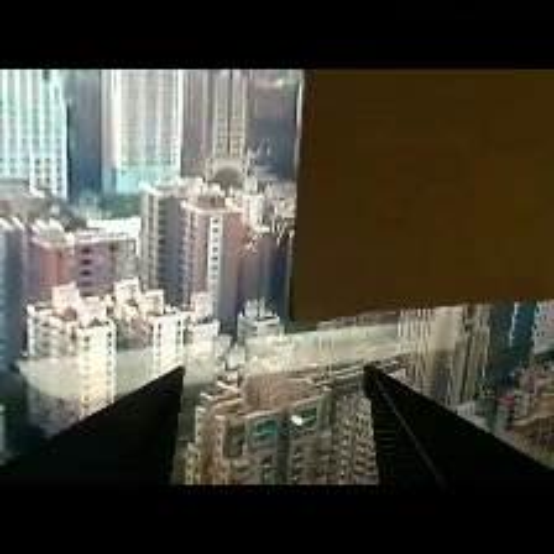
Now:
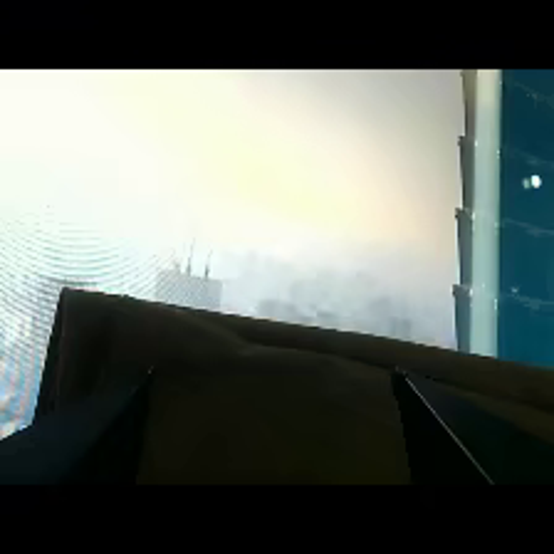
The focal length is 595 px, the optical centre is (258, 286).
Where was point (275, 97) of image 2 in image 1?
out of view
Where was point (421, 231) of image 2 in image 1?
out of view
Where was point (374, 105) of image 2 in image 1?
out of view
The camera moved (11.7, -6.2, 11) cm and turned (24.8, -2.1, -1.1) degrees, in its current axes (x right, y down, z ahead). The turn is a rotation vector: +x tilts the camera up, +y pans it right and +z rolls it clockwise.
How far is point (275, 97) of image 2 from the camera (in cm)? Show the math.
In image 1: out of view, so can't triangulate
Estimated depth ≈ 25.5 cm
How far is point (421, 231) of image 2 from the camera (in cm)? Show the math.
In image 1: out of view, so can't triangulate
Estimated depth ≈ 27.5 cm
